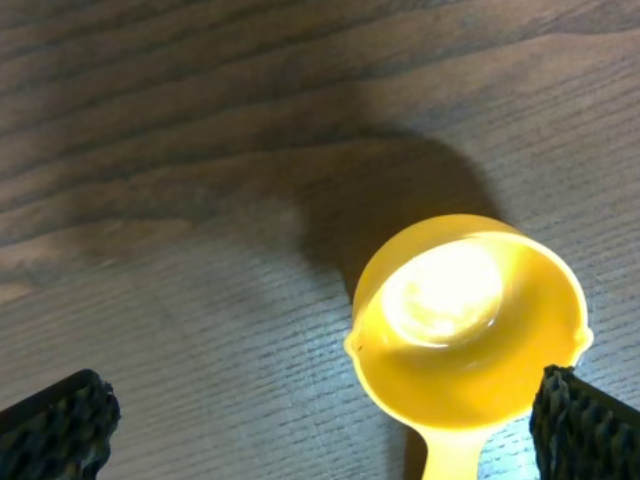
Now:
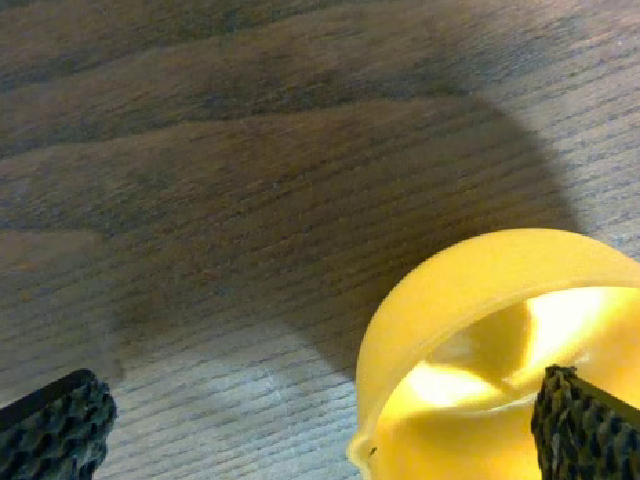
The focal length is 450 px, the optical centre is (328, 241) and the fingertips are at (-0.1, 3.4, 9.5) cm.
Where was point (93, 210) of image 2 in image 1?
[187, 207]
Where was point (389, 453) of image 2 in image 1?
[375, 357]
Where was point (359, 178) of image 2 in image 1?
[356, 187]
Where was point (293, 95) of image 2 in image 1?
[314, 136]
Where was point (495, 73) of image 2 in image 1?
[441, 122]
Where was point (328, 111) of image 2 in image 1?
[336, 145]
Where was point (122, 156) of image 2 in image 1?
[207, 173]
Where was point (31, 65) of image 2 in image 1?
[158, 119]
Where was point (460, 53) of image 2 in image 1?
[417, 110]
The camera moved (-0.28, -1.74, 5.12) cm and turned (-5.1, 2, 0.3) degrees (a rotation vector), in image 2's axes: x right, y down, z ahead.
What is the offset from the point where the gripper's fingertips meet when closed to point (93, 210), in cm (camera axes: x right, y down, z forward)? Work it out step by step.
Same point in image 1: (187, 207)
Lens distortion: small
Corrected for the turn = (187, 207) rotated by (5.1, -2, -0.3) degrees = (168, 166)
Disparity in x = 168 - 93 = 75 px
Pixels from centre = 168 - 328 = -160 px
Depth = (focal length * move right - pixels from centre * move ahead) / disparity = (450 * (-0.28) - (-160) * 5.12) / 75 = (-126 - (-819.2)) / 75 = 693.2 / 75 = 9.2 cm
Right of the camera = (x - centre x) * depth / focal length = (93 - 328) * 9.2 / 450 = -4.8 cm
Down from the camera = (y - centre y) * depth / focal length = (210 - 241) * 9.2 / 450 = -0.6 cm
Offset = (right, down, depth) - fingertips = (-4.8, -0.6, 9.2) - (-0.1, 3.4, 9.5) = (-4.7, -4.0, -0.3) cm
Is that point where the fingertips would close? no
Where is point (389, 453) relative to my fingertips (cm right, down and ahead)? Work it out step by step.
Same point in image 1: (375, 357)
Lens distortion: small
Corrected for the turn = (375, 357) rotated by (5.1, -2, -0.3) degrees = (359, 315)
Disparity in y = 315 - 453 = -138 px
Pixels from centre = 315 - 241 = 74 px
Depth = (focal length * move down - pixels from centre * move ahead) / disparity = (450 * (-1.74) - 74 * 5.12) / (-138) = (-783 - 378.88) / (-138) = -1161.88 / (-138) = 8.4 cm
Right of the camera = (x - centre x) * depth / focal length = (389 - 328) * 8.4 / 450 = 1.1 cm
Down from the camera = (y - centre y) * depth / focal length = (453 - 241) * 8.4 / 450 = 4.0 cm
Offset = (right, down, depth) - fingertips = (1.1, 4.0, 8.4) - (-0.1, 3.4, 9.5) = (1.2, 0.6, -1.1) cm
Is that point where the fingertips would close? yes
